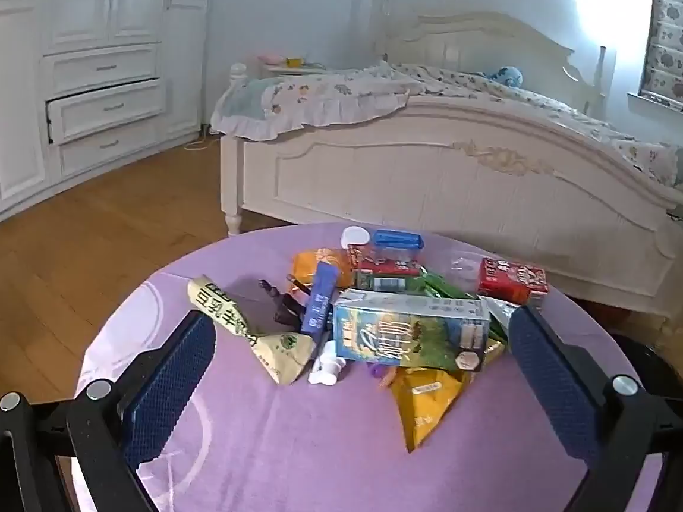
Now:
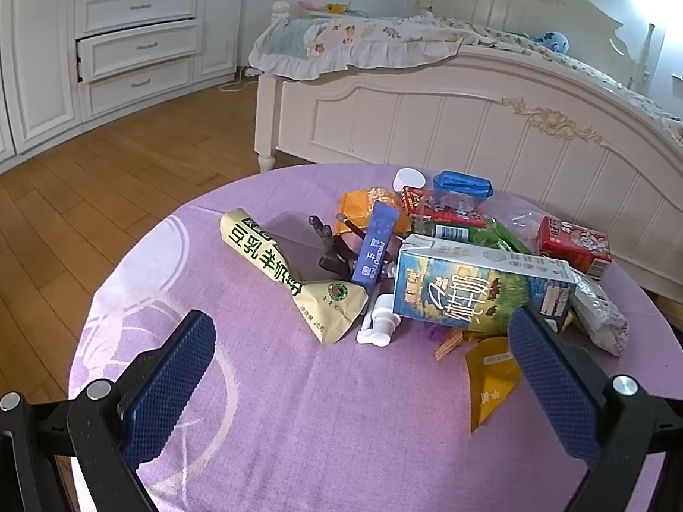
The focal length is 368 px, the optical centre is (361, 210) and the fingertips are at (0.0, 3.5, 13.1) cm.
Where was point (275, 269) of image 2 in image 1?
[236, 325]
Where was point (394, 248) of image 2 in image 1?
[335, 301]
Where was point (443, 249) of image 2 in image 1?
[372, 300]
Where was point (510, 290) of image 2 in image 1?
[430, 330]
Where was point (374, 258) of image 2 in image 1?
[319, 311]
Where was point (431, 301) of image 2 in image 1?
[365, 344]
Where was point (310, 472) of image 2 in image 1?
[275, 489]
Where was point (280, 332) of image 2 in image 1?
[244, 378]
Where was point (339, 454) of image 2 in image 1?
[297, 474]
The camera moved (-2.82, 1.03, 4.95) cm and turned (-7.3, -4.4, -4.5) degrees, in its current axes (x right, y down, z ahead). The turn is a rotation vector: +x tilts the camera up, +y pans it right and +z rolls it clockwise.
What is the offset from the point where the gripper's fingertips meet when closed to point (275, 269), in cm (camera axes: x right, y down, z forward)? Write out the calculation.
In image 1: (236, 325)
Lens distortion: too large to triangulate
Estimated depth ≈ 26.1 cm
Right of the camera ≈ -6.2 cm
Down from the camera ≈ 4.3 cm
Offset = (right, down, depth) - fingertips = (-6.2, 4.3, 26.1) - (0.0, 3.5, 13.1) = (-6.2, 0.8, 13.0) cm
Between the fingers? no
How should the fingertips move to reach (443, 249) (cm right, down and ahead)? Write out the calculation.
In image 1: (372, 300)
Lens distortion: small
Without the rotation = (372, 300) rotated by (7.3, 4.4, 4.5) degrees = (395, 254)
Disparity in x = 395 - 443 = -48 px
Pixels from centre = 395 - 361 = 34 px
Depth = (focal length × move right - pixels from centre × move ahead) / disparity = (368 × (-2.82) - 34 × 4.95) / (-48) = (-1037.76 - 168.3) / (-48) = -1206.06 / (-48) = 25.1 cm
Right of the camera = (x - centre x) × depth / focal length = (443 - 361) × 25.1 / 368 = 5.6 cm
Down from the camera = (y - centre y) × depth / focal length = (249 - 210) × 25.1 / 368 = 2.7 cm
Offset = (right, down, depth) - fingertips = (5.6, 2.7, 25.1) - (0.0, 3.5, 13.1) = (5.6, -0.8, 12.0) cm
Between the fingers? no
